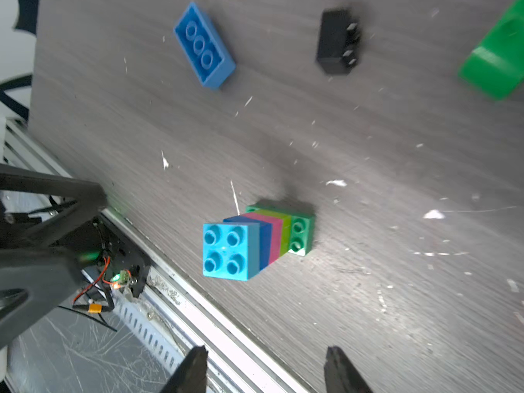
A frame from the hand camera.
**Work out how far left or right the blue square brick at x=265, y=227 is from the claw. I need it in cm. Number only. Use signs: + is right.**
-0.5

**What's the distance to the blue square brick at x=265, y=227 from the camera position? I need it in cm. Number only.**
17.4

